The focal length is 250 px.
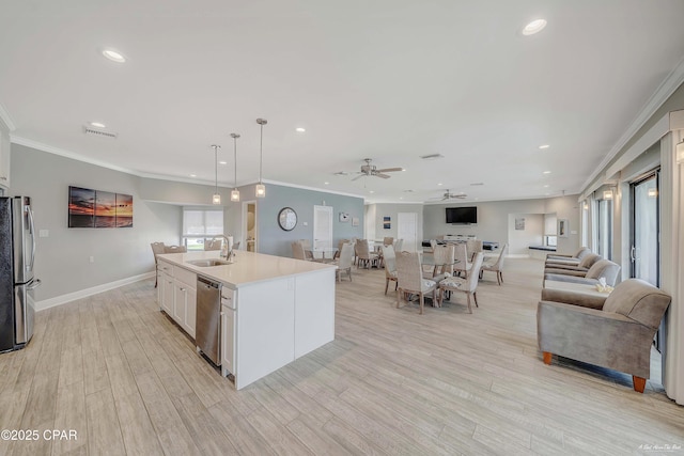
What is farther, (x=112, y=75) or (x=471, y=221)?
(x=471, y=221)

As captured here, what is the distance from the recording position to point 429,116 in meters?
2.89

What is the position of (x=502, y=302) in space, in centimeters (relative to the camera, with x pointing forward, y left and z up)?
(469, -302, -141)

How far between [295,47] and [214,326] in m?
2.47

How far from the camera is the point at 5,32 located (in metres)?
1.64

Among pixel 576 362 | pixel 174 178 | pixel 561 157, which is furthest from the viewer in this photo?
pixel 174 178

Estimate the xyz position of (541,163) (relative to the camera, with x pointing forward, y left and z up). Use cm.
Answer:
(504, -402, 129)

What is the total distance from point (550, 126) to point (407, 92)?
2.16m

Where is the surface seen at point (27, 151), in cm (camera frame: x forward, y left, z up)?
(391, 494, 121)

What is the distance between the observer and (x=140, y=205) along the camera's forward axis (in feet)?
20.1

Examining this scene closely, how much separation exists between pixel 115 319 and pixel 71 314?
0.90 metres

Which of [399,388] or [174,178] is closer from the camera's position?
[399,388]

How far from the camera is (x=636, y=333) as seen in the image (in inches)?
84.0

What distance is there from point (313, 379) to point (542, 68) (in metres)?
3.27

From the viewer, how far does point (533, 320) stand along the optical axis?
3.73m

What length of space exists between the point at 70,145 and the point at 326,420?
562 centimetres

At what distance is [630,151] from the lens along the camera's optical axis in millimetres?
3225

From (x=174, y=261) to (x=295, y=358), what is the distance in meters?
2.10

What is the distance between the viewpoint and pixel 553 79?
84.0 inches

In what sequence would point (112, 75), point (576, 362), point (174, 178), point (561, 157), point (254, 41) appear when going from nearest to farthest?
point (254, 41), point (112, 75), point (576, 362), point (561, 157), point (174, 178)

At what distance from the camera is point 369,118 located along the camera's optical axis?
9.62 ft

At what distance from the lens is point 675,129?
1.95m
